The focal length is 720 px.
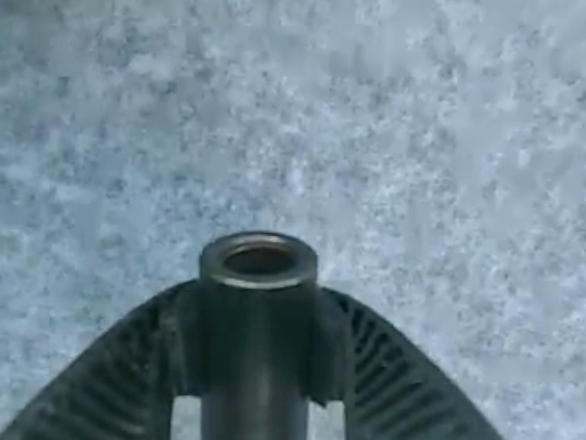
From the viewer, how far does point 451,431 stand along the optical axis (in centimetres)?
9.3

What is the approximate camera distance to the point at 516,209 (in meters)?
0.158

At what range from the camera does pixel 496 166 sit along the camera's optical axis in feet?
0.518

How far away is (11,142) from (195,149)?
0.041 metres

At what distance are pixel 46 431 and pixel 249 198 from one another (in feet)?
0.256

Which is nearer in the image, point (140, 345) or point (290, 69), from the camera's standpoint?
point (140, 345)

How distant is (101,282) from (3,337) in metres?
0.024

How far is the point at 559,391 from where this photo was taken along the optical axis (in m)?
0.158

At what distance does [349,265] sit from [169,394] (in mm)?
63

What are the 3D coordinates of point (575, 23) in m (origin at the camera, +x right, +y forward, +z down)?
(0.064, 0.156, -0.044)

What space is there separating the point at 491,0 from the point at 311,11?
0.134ft

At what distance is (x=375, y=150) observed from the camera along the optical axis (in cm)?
15.9

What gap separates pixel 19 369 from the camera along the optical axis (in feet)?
0.540

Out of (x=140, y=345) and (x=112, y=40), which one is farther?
(x=112, y=40)

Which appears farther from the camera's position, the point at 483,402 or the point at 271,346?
the point at 483,402

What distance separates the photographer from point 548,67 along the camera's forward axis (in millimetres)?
157

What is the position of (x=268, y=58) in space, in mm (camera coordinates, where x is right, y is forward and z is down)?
(-6, 160, -36)

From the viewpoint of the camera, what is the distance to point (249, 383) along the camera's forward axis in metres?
0.116

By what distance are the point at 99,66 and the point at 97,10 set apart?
0.013 meters

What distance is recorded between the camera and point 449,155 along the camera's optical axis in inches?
6.24

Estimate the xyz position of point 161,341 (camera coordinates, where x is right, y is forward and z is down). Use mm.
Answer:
(-20, 112, 18)
